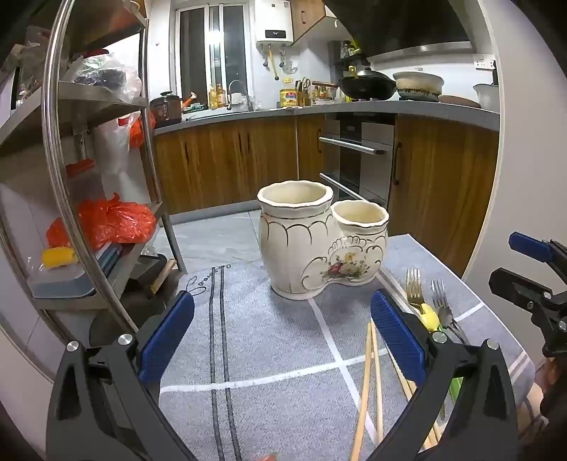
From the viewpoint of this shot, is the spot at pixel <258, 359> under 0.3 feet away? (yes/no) No
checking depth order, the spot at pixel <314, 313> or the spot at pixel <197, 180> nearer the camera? The spot at pixel <314, 313>
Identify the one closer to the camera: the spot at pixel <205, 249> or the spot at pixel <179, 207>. The spot at pixel <205, 249>
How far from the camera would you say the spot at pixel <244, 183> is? Approx. 5.4 feet
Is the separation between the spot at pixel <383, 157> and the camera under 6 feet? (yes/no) Yes
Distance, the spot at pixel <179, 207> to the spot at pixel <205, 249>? Approx. 1.7 feet
